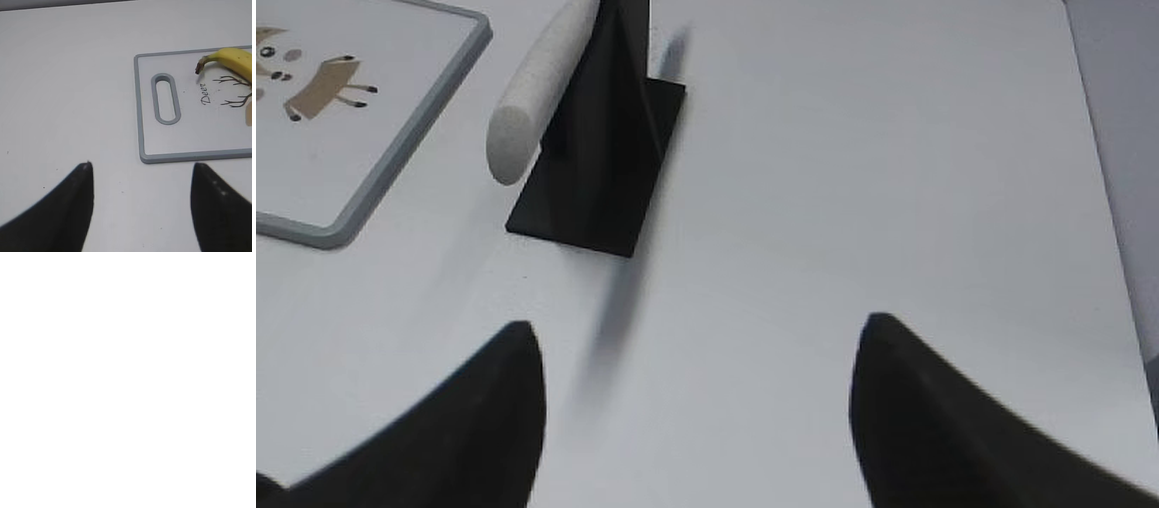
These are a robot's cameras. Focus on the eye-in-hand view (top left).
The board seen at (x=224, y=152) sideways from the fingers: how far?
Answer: 11.5cm to the right
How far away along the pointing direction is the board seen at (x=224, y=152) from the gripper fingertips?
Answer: about 22.5cm
